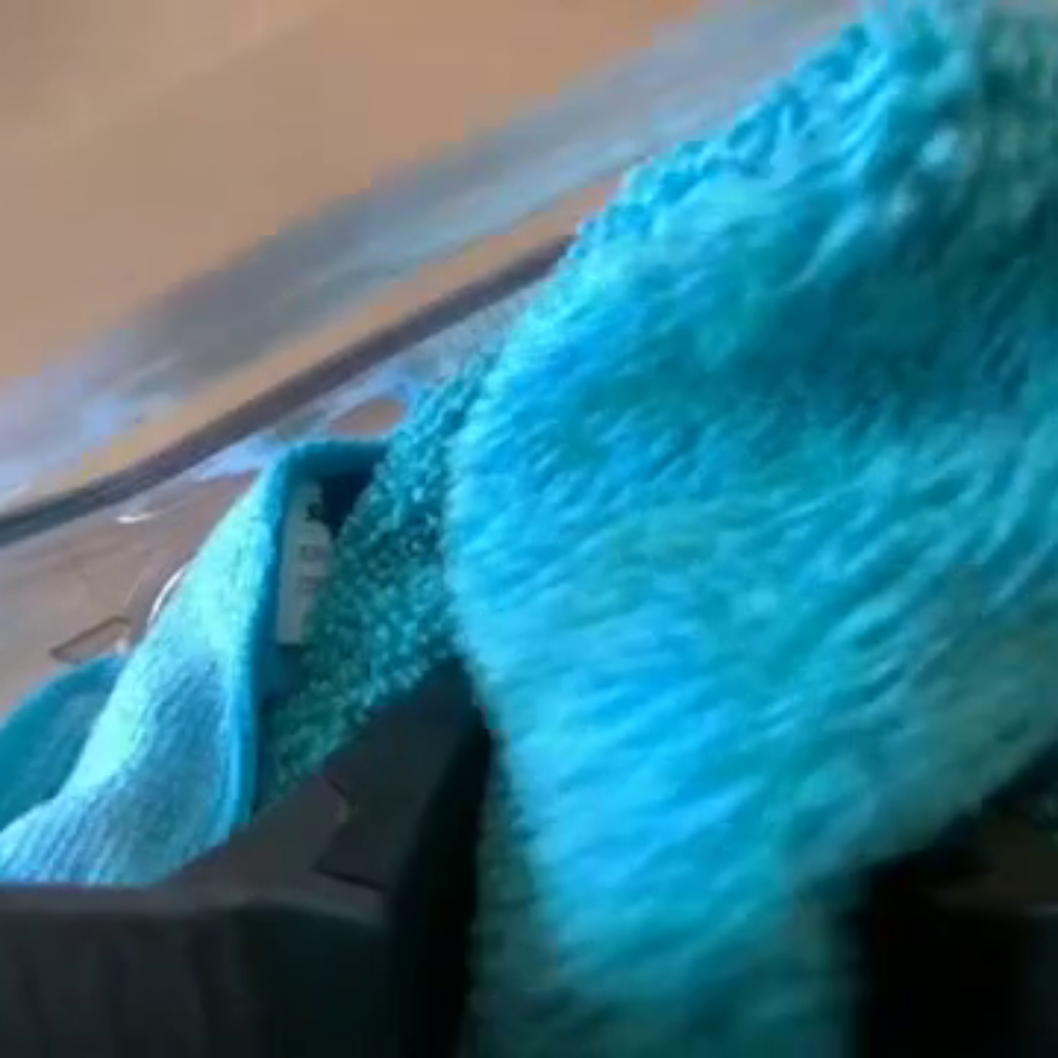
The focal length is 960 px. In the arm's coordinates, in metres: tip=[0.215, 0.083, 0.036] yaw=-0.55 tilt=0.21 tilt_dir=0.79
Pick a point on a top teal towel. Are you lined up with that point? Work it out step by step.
Top teal towel: at (836, 504)
Spot straight below the gripper: (606, 703)
Offset right in the picture ≈ 0.012 m
Offset up in the picture ≈ 0.027 m
Picture right, in the arm's axes = (cos(yaw), sin(yaw)) = (cos(-0.55), sin(-0.55)) = (0.853, -0.523)
Picture up, in the arm's axes = (-sin(yaw), cos(yaw)) = (0.523, 0.853)
Move = offset right × picture right + offset up × picture up = 0.012 × (0.853, -0.523) + 0.027 × (0.523, 0.853) = (0.024, 0.017) m
Goal = tip + move = (0.215, 0.083) + (0.024, 0.017) = (0.239, 0.100) m
Distance to move = √(0.024² + 0.017²) = 0.029 m
Lined up (within 0.02 m)? 0.029 ≥ 0.02, so no
